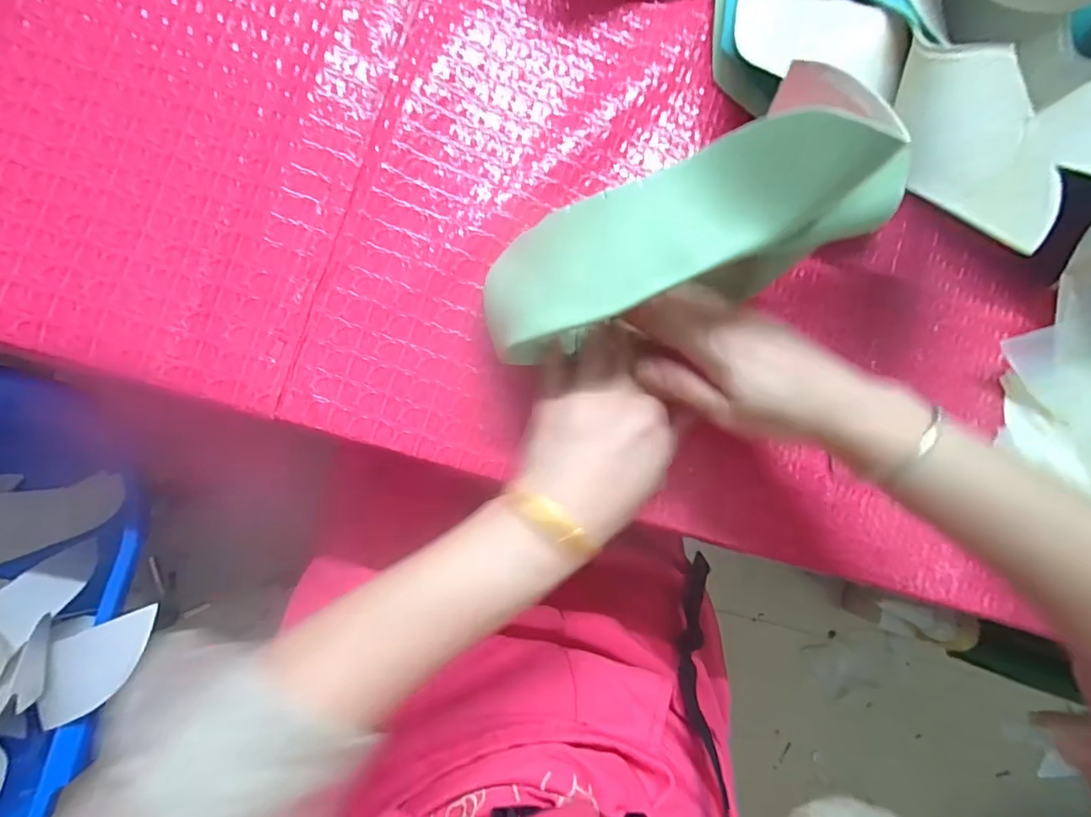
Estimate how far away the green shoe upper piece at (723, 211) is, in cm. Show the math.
Opposite edges: (497, 354), (894, 110)
Real span ≈ 22.5 cm
Apparent span = sqrt((894 - 497)^2 + (354 - 110)^2) = 466 px
Focal length ≈ 500 px
Depth = focal length * real span / apparent span = 500 * 22.5 / 466 = 24.1 cm
